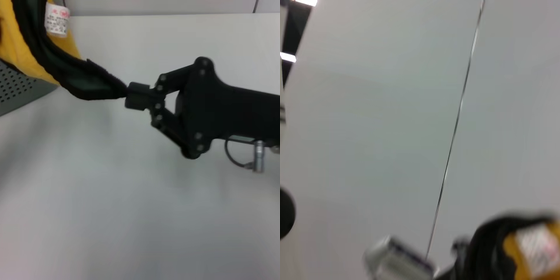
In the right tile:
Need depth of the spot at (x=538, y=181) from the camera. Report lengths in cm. About 78.9 cm
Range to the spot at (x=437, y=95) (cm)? About 82.3 cm
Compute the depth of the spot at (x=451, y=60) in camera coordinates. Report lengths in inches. About 33.4 in
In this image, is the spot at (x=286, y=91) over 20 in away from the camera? Yes
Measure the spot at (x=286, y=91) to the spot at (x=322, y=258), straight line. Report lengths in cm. About 36.6 cm
